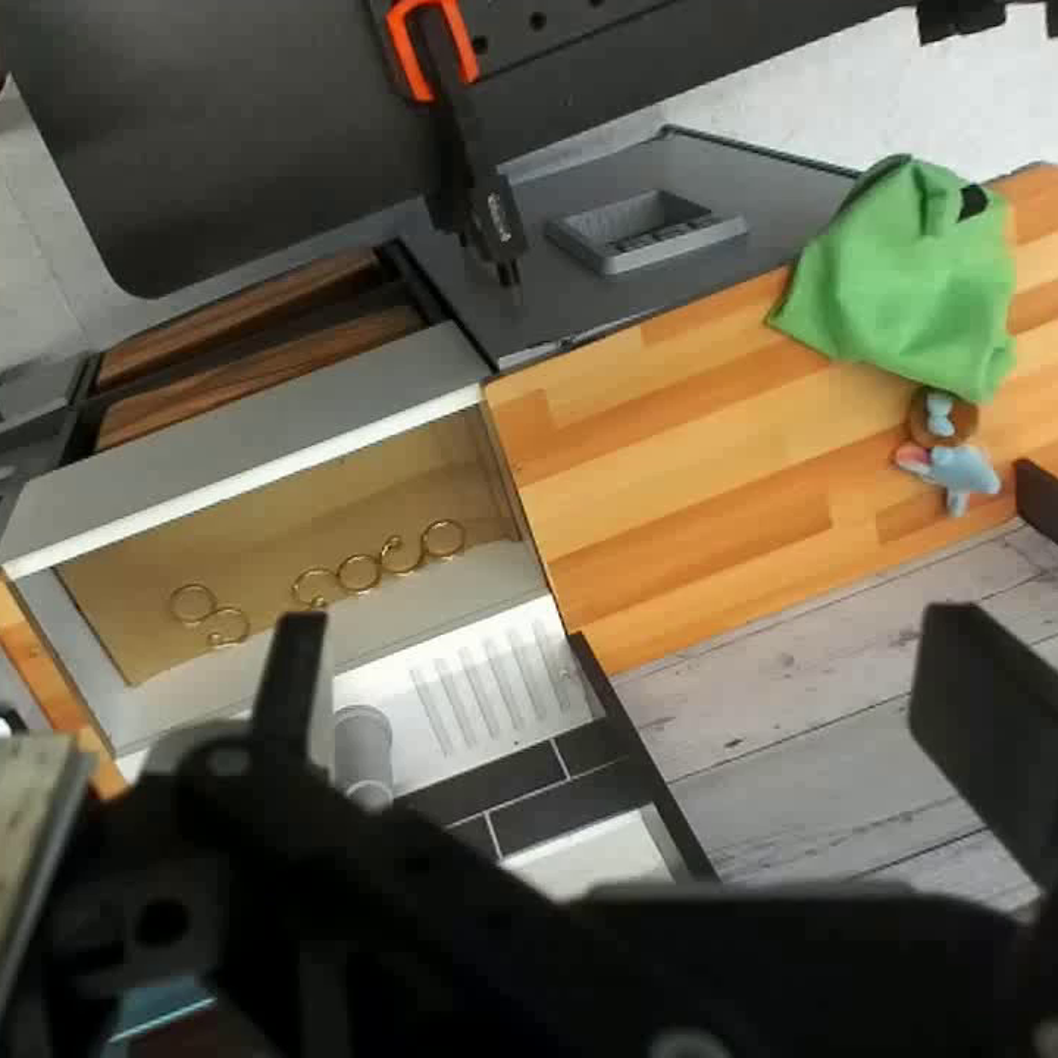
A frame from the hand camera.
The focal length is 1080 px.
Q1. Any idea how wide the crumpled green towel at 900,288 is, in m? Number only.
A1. 0.143

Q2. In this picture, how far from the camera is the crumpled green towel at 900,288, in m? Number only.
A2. 0.728

